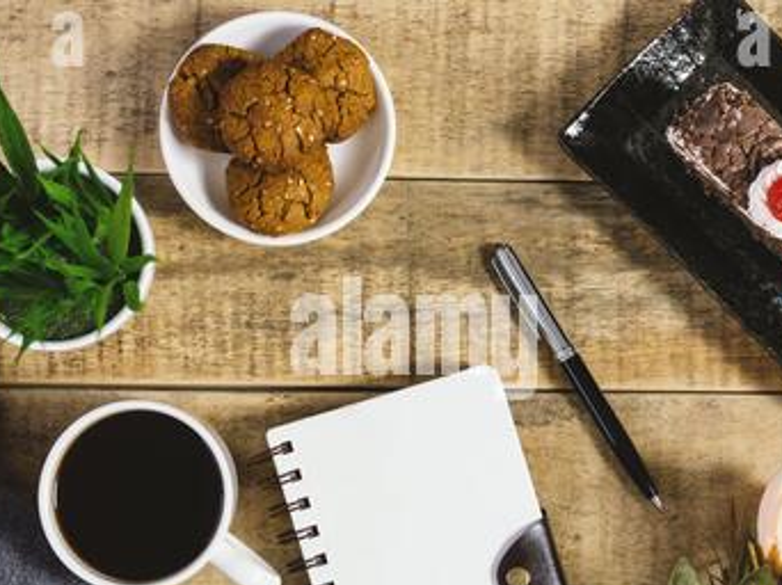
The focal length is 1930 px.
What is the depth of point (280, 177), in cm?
84.6
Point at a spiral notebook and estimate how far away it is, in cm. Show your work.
Location: (412, 510)
Edge pixels: (293, 567), (522, 455)
Span in pixels = sqrt((522 - 293)^2 + (567 - 455)^2) = 255 px
Physical span: about 11.8 cm
Depth = focal length * physical span / span in pixels = 1930 * 11.8 / 255 = 89.3 cm
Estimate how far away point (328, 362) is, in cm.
90.7
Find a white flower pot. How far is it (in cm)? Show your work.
Location: (113, 321)
Edge pixels: (28, 348), (147, 220)
Span in pixels = sqrt((147 - 28)^2 + (348 - 220)^2) = 175 px
Physical span: about 7.6 cm
Depth = focal length * physical span / span in pixels = 1930 * 7.6 / 175 = 83.8 cm
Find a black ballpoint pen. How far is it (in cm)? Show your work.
Location: (572, 366)
Edge pixels: (495, 247), (661, 510)
Span in pixels = sqrt((661 - 495)^2 + (510 - 247)^2) = 311 px
Physical span: about 14.5 cm
Depth = focal length * physical span / span in pixels = 1930 * 14.5 / 311 = 90.0 cm
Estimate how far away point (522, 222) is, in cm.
90.9
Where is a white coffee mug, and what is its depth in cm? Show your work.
Location: (211, 554)
Edge pixels: (46, 460), (280, 577)
Span in pixels = sqrt((280 - 46)^2 + (577 - 460)^2) = 262 px
Physical span: about 11.4 cm
Depth = focal length * physical span / span in pixels = 1930 * 11.4 / 262 = 84.0 cm
